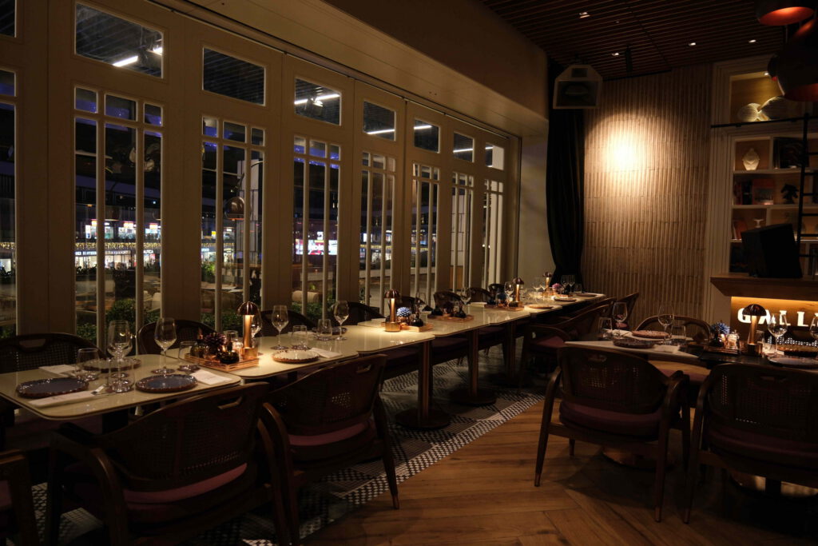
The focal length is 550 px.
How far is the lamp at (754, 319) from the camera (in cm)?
336.5
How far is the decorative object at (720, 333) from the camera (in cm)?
349.5
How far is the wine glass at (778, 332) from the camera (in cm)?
337.2
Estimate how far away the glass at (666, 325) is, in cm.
361.5
